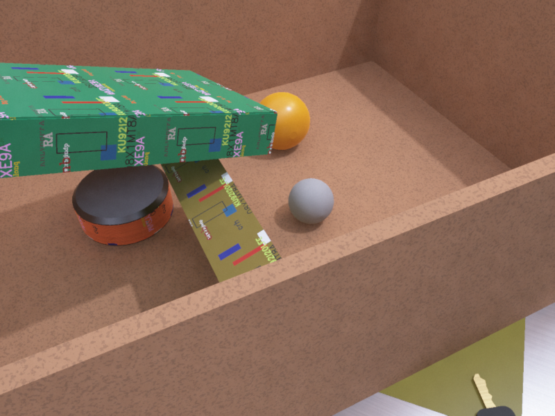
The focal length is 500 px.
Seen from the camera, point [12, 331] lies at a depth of 0.382m.
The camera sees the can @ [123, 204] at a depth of 0.429m.
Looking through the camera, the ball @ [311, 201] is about 0.428m away.
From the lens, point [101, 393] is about 0.198m away.
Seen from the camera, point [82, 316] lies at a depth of 0.390m.
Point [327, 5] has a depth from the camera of 0.585m.
